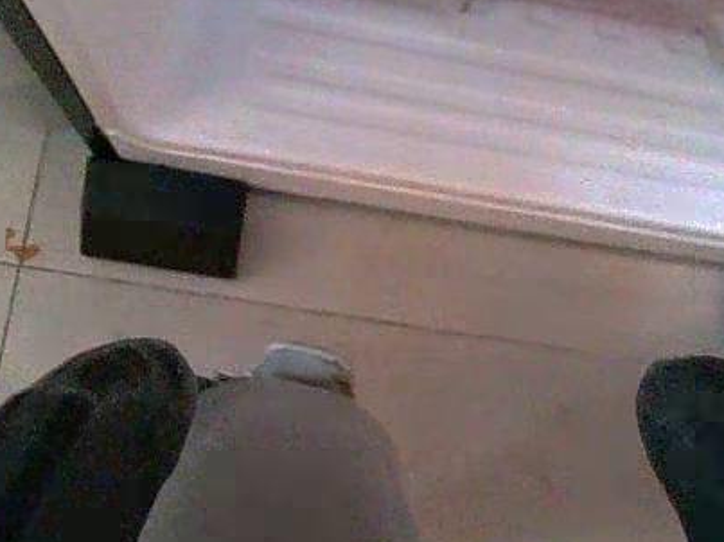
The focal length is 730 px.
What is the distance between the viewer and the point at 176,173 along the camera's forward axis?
0.547m

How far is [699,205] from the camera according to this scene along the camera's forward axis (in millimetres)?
515

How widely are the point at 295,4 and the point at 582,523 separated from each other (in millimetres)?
460

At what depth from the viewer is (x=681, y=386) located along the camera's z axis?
0.094 metres

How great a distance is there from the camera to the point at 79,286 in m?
0.586

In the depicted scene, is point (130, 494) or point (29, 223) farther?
point (29, 223)

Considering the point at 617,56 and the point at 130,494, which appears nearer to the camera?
the point at 130,494

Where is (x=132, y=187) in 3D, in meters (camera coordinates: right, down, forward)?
(-0.173, -0.062, 0.545)

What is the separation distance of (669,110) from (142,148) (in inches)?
14.59

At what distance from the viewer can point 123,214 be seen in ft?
1.789

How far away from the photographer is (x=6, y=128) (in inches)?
23.19

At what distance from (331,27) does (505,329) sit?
27.2cm

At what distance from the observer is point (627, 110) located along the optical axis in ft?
1.691

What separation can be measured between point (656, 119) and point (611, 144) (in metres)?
0.037

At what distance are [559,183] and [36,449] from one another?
0.479 m

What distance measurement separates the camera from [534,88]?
0.512 meters

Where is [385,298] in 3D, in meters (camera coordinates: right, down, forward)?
(0.019, 0.023, 0.592)

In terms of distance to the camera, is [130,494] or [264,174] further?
[264,174]

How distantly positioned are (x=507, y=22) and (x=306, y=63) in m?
0.143

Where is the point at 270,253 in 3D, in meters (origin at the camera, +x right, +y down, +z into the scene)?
(-0.075, -0.013, 0.589)

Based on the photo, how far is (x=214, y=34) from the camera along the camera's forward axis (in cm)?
50.2
